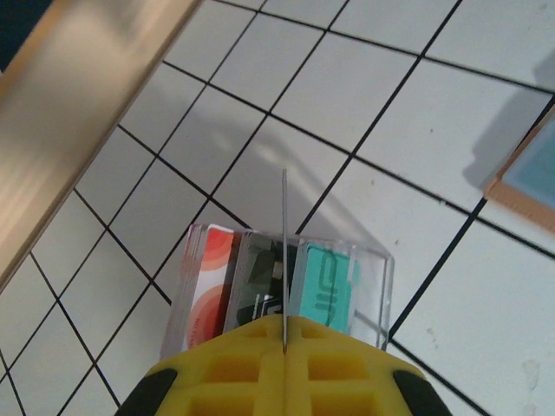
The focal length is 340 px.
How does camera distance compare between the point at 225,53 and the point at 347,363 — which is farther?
the point at 225,53

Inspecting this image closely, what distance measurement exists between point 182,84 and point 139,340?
284 mm

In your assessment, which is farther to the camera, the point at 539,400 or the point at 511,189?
the point at 511,189

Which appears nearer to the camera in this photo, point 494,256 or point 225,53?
point 494,256

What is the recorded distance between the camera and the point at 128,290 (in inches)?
13.52

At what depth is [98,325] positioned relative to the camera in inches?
13.68

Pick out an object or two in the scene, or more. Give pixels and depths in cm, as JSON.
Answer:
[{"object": "card", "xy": [265, 276], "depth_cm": 22.3}]

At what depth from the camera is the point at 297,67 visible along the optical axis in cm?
33.5

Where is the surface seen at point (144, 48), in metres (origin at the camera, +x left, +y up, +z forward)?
(0.173, 0.214, 0.449)

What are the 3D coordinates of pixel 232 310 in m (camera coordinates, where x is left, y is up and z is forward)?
(0.026, -0.062, 0.210)

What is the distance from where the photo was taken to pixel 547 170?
0.666 feet

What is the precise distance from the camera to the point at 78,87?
41.9 cm

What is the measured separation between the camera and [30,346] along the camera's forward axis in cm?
38.3

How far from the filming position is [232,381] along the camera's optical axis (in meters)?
0.071

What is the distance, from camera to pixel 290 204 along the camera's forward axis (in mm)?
293

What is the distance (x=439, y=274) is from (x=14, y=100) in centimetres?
46.2

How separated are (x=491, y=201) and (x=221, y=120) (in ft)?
0.837

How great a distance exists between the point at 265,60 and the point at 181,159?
136mm
